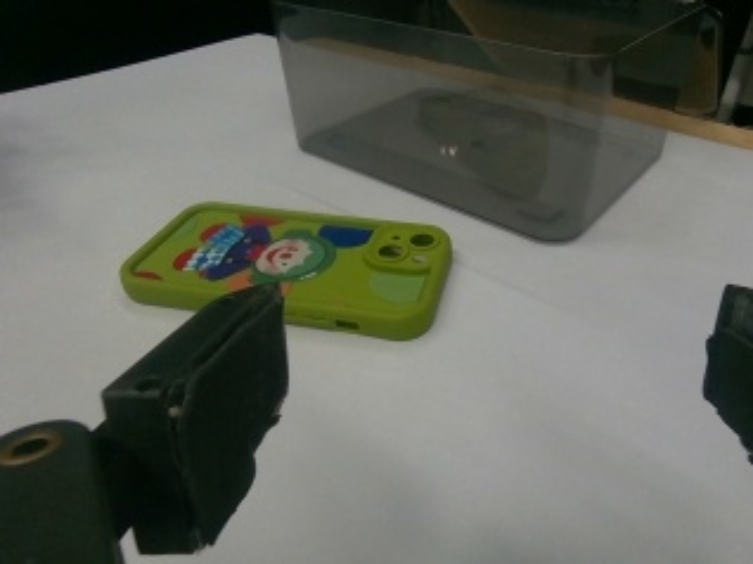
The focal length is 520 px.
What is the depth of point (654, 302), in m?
0.244
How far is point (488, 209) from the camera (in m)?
0.290
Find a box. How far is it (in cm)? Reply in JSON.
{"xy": [453, 93], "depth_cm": 26.4}
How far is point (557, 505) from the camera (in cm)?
16.7
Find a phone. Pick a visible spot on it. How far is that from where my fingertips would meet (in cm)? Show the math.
Where the fingertips would meet: pixel (484, 323), depth ≈ 11.2 cm
Phone: pixel (356, 268), depth ≈ 24.7 cm
Forward = object depth - fingertip depth = 24.7 - 11.2 = 13.5 cm
Right of the fingertips ≈ -5.1 cm
Down from the fingertips ≈ -1.6 cm
Total distance = sqrt(forward^2 + right^2 + down^2) = sqrt(13.5^2 + (-5.1)^2 + (-1.6)^2) = 14.5 cm
